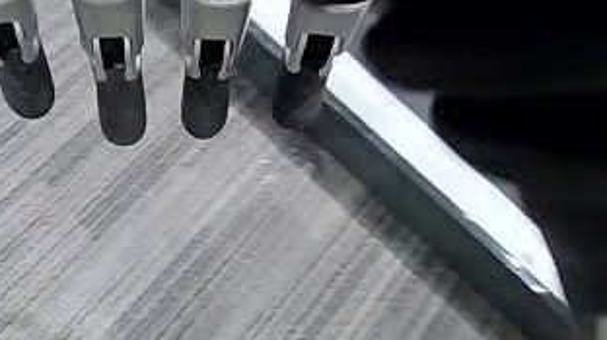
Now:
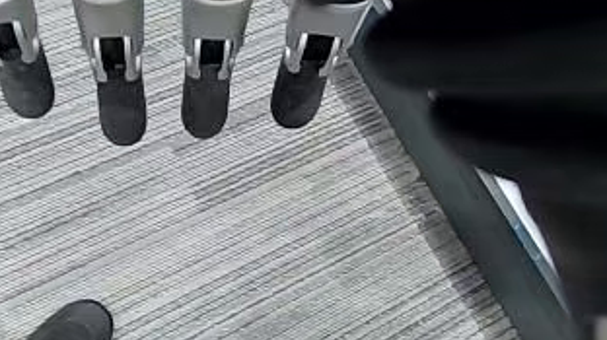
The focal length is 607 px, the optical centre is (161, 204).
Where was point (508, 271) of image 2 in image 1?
[407, 220]
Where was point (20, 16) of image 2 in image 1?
on the gripper
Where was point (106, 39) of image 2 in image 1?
on the gripper
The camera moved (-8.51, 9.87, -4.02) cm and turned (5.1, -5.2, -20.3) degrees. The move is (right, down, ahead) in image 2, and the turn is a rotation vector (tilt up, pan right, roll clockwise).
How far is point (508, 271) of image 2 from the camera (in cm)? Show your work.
Same point in image 1: (407, 220)
Lens distortion: small
With the camera's turn undone = (407, 220) rotated by (-5.1, 5.2, 20.3) degrees = (444, 374)
Disparity in y = 374 - 271 = 103 px
Pixels from centre = 374 - 204 = 170 px
Depth = (focal length * move down - pixels from centre * move ahead) / disparity = (607 * 9.87 - 170 * (-4.02)) / 103 = (5991.09 - (-683.4)) / 103 = 6674.49 / 103 = 64.8 cm
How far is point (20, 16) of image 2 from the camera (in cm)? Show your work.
Same point in image 1: it moves with the camera, so can't triangulate
Depth by eye: about 13.4 cm
